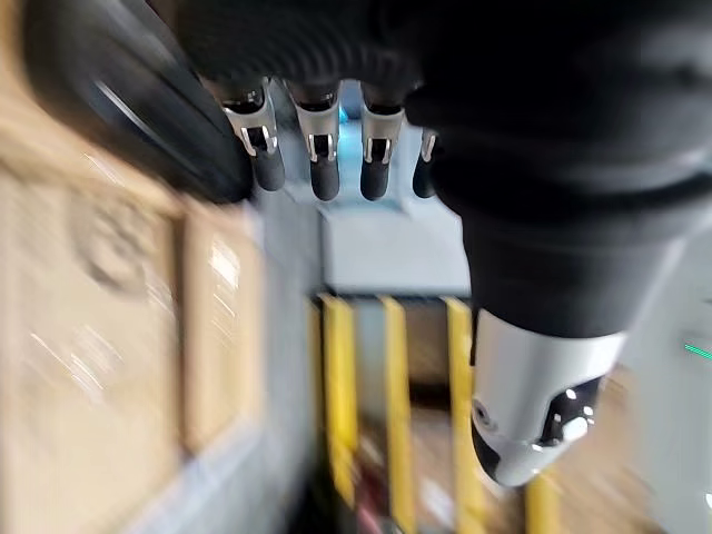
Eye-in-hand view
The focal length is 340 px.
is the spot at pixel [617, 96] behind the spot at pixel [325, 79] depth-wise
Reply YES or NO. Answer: NO
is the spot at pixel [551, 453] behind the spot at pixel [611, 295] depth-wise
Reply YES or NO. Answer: YES
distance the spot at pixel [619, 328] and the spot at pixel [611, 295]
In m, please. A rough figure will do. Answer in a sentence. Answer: Taking depth into account, the spot at pixel [619, 328] and the spot at pixel [611, 295] are 0.01 m apart.
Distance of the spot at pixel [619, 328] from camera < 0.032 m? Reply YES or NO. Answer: NO
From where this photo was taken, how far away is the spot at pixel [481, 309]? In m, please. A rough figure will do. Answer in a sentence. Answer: The distance between the lens and the spot at pixel [481, 309] is 0.08 m.
